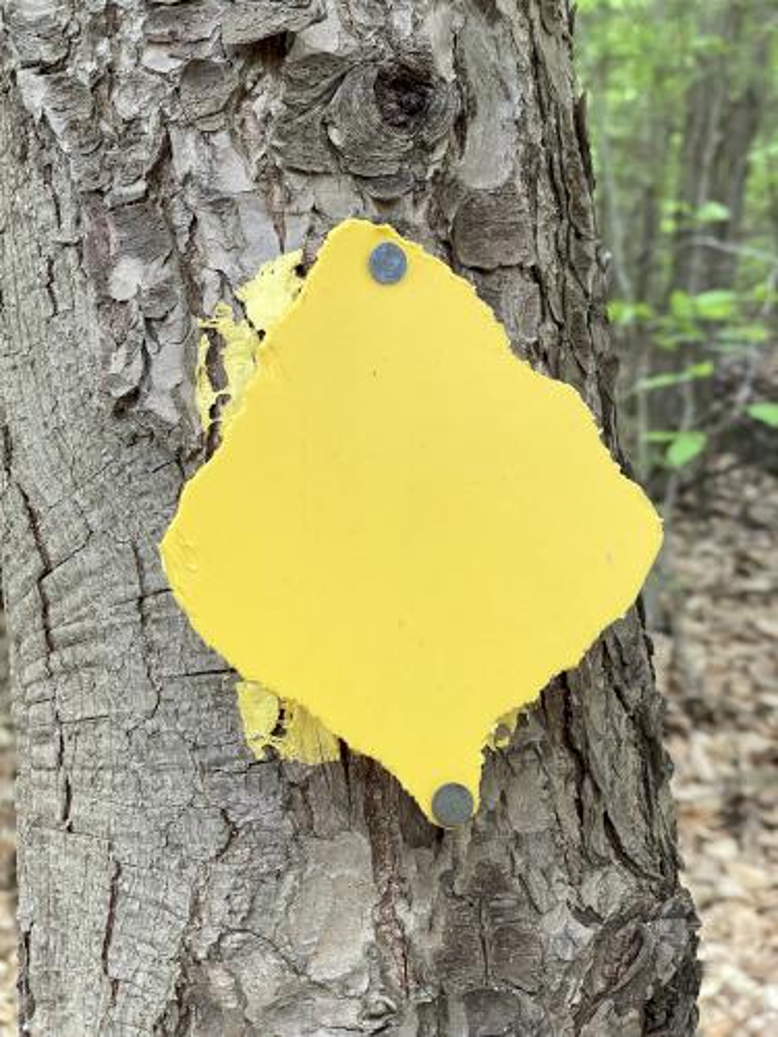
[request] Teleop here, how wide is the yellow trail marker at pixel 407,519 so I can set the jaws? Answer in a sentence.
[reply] The span of the yellow trail marker at pixel 407,519 from edge to edge is 10.9 cm.
